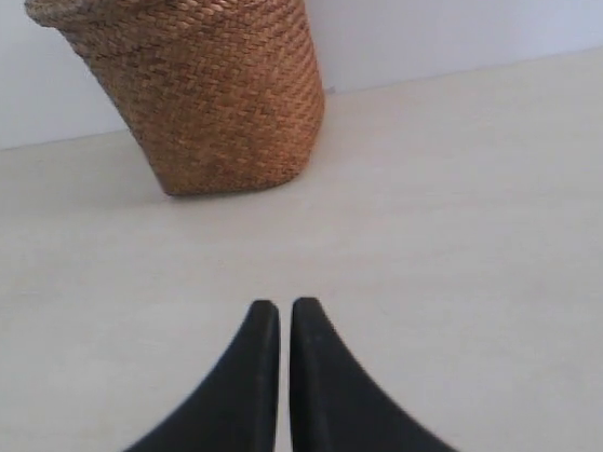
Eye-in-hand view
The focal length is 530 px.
Question: The point at <536, 65> and the point at <585, 131>: which one is nearer to the camera?
Answer: the point at <585, 131>

Question: Is the point at <93, 7> less than 200mm away from where the picture was taken? Reply YES or NO.
Answer: NO

Question: What distance is the point at <315, 363> from the camera at?
Answer: 89mm

Question: How much further from the camera does the point at <485, 58> appear to be than the point at <365, 334>?
Answer: 238mm

Question: If I'm looking through this camera, how far away is the point at <115, 364>?
Answer: 410mm

Question: Please compute the straight-line distance between the point at <585, 131> and the point at <365, 334>.
Answer: 275mm

